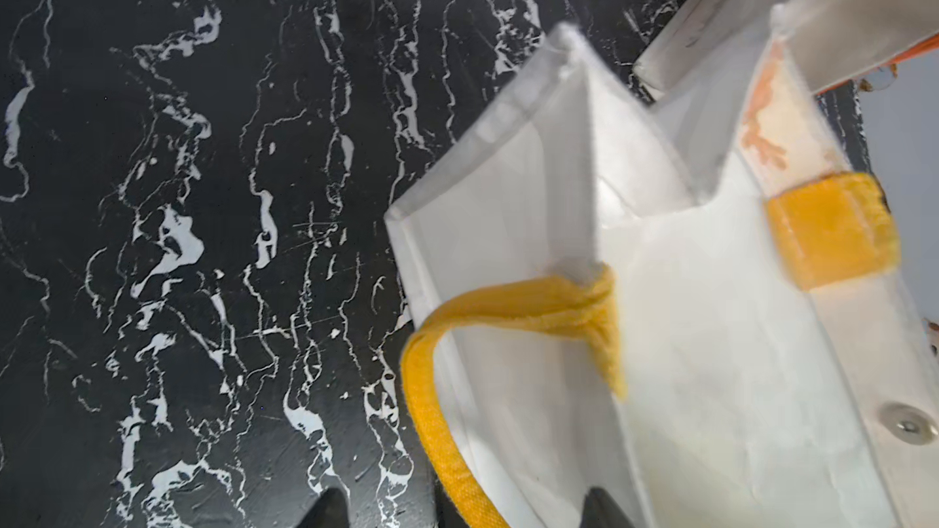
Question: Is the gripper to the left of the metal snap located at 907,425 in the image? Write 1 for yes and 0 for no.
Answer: 1

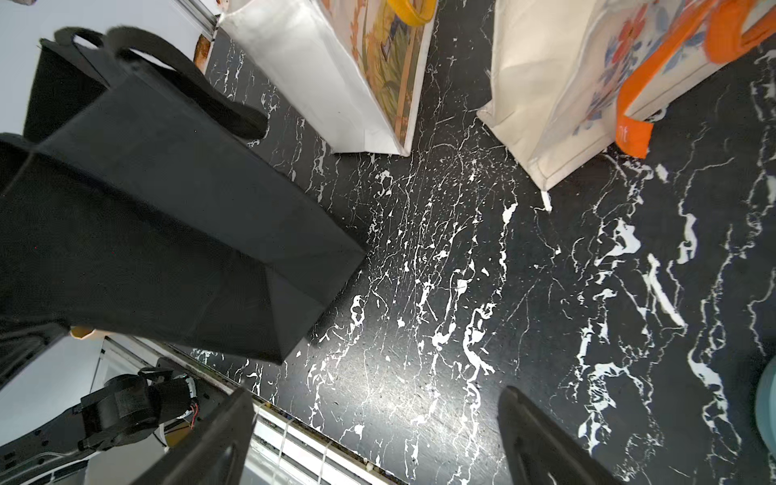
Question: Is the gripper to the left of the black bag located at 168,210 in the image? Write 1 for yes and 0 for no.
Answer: 0

